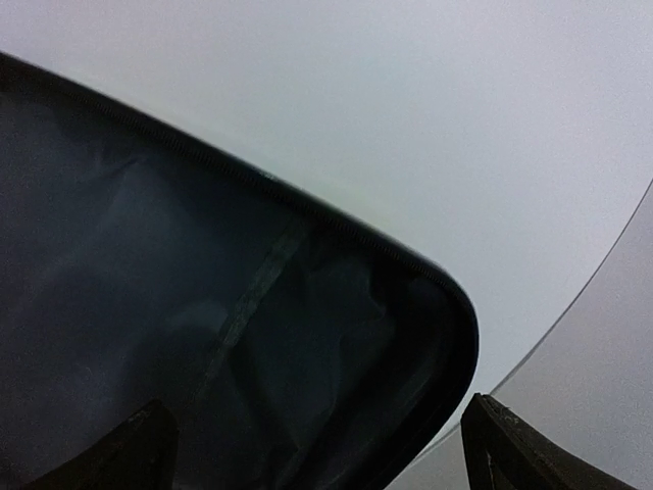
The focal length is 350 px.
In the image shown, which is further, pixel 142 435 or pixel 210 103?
pixel 210 103

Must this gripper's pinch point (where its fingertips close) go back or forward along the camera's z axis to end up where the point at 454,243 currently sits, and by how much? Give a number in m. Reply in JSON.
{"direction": "forward", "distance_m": 0.138}

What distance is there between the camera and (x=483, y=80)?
0.189 meters

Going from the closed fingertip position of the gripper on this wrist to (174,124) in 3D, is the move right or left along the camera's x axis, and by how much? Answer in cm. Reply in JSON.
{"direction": "left", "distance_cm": 8.9}

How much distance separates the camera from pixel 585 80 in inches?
7.30

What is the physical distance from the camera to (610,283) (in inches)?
9.47

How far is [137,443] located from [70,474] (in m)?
0.023

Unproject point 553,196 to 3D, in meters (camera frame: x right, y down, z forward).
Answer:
(0.174, -0.037, 0.220)

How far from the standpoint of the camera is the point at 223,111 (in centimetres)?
19.4

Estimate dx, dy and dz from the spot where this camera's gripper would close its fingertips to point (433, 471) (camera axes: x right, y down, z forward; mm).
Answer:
(125, 197, 225)

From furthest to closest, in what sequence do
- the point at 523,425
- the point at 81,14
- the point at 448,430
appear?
the point at 448,430
the point at 81,14
the point at 523,425

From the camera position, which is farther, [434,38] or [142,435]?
[434,38]

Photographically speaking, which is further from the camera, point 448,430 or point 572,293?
point 448,430

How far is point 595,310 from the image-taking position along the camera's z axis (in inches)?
9.66

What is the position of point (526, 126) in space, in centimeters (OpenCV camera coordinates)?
(14.1, -8.1, 20.0)

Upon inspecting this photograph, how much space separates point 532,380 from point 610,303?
0.103 metres

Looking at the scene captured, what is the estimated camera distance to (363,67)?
0.612 feet

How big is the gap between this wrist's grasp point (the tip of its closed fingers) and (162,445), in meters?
0.049

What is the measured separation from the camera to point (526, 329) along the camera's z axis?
268 mm

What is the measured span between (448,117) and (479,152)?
31mm

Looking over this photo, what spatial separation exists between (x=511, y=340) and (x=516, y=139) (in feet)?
0.569

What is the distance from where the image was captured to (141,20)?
0.167 meters

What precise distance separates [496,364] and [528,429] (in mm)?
250

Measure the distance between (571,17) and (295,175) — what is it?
0.232 meters

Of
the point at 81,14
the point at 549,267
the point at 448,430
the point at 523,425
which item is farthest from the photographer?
the point at 448,430

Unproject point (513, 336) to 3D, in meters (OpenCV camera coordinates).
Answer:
(0.171, 0.079, 0.269)

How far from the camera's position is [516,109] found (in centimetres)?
19.6
